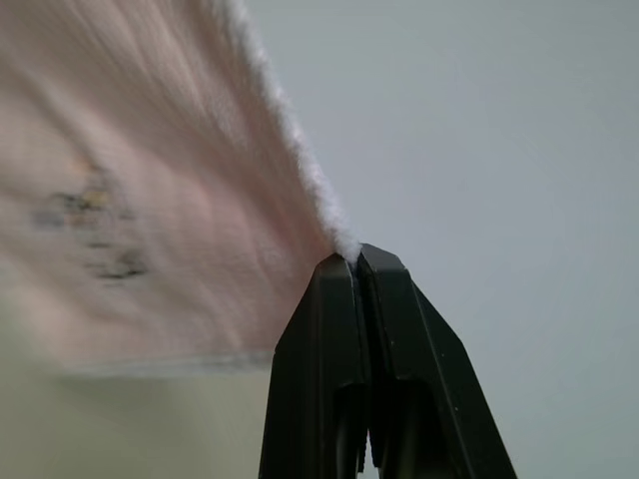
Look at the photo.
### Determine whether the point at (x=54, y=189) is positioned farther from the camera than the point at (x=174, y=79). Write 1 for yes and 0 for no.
1

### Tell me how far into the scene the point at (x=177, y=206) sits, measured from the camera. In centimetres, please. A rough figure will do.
About 13 cm

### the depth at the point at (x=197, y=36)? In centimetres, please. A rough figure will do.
About 10 cm

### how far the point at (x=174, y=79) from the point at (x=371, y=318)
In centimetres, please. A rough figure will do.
About 8 cm

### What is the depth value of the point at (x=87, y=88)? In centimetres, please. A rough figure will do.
About 13 cm

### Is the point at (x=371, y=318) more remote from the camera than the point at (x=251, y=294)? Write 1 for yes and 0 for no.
0

